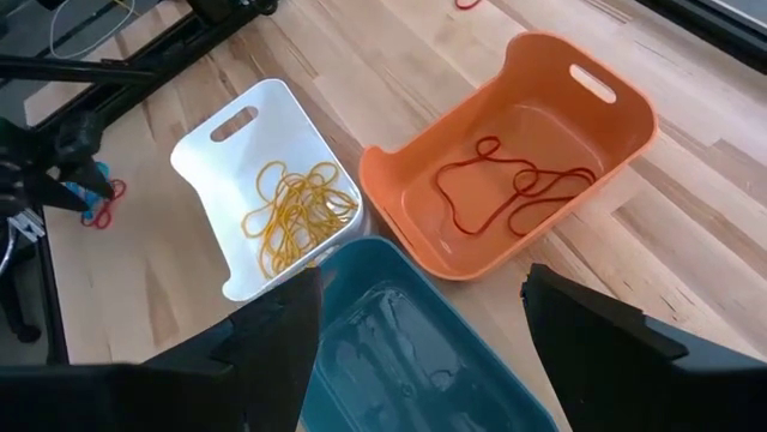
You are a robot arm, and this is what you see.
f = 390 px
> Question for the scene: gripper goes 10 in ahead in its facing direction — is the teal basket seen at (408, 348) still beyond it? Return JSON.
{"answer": false}
